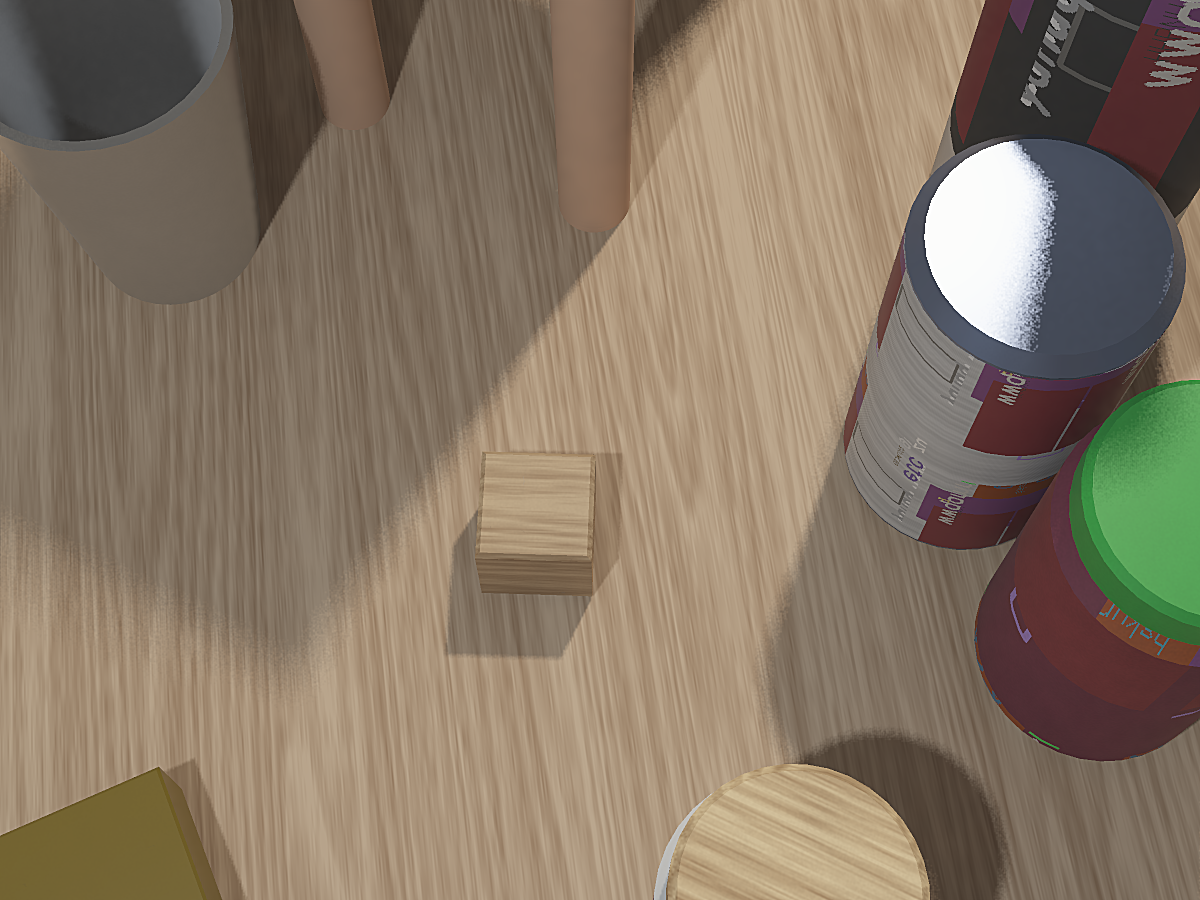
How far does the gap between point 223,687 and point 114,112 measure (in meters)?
0.18

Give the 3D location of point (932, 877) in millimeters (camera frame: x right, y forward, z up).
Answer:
(90, 470, -115)

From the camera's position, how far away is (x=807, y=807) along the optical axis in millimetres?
378

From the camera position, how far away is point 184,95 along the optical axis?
0.53 m

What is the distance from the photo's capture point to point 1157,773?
48.1 centimetres

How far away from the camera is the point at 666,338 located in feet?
1.75

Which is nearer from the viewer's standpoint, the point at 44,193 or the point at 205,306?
the point at 44,193

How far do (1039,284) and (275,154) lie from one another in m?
0.27

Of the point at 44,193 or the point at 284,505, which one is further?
the point at 284,505

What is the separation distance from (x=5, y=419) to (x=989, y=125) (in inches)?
11.82

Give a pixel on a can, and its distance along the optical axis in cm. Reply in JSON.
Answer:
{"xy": [1007, 333], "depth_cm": 39.8}

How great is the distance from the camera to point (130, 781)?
0.45m

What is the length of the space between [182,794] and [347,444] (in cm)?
11.2

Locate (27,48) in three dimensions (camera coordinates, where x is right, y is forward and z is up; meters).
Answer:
(-0.160, 0.488, 0.112)

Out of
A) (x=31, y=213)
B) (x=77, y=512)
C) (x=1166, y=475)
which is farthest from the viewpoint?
(x=31, y=213)

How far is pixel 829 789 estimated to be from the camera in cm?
37.9

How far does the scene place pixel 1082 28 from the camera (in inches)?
16.66

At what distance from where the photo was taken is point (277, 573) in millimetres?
504
